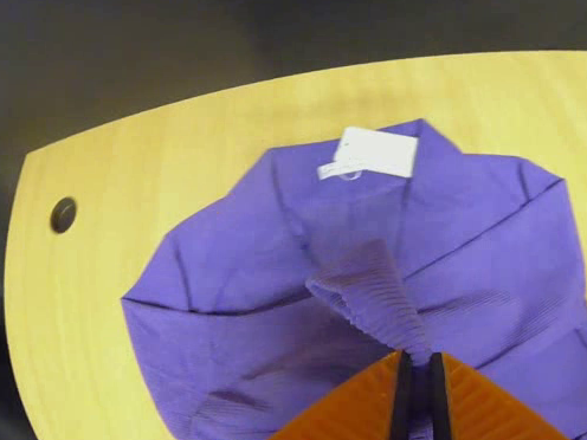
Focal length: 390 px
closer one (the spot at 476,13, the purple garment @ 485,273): purple garment @ 485,273
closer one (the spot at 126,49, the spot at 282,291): spot at 282,291
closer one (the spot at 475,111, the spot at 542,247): spot at 542,247
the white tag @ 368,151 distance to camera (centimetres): 35
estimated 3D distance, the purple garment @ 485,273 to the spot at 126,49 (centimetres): 49
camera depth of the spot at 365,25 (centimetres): 38
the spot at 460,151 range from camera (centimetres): 33
